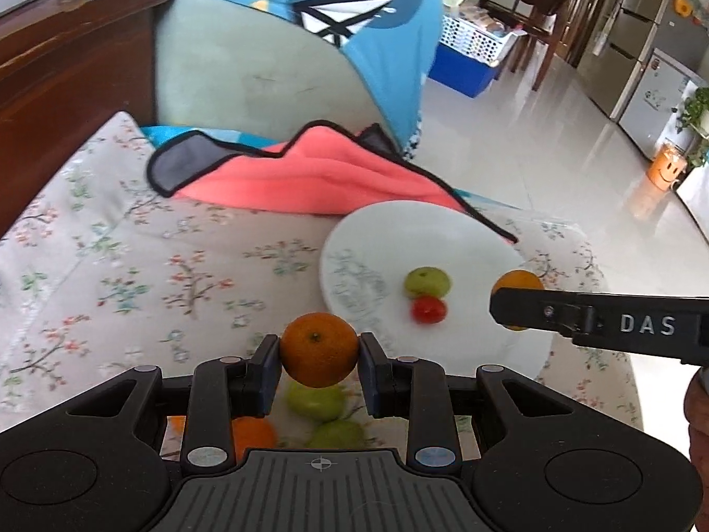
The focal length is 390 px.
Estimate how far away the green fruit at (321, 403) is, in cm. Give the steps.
Physical size ≈ 3.4 cm
Edge pixels: (286, 400), (345, 405)
Size in the image = √((345 - 286)² + (405 - 400)²) = 59 px
Depth = focal length · physical size / size in the image = 390 · 3.4 / 59 = 22.5 cm
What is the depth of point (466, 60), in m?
1.52
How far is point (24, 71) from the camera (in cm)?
20.0
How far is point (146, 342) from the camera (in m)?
0.23
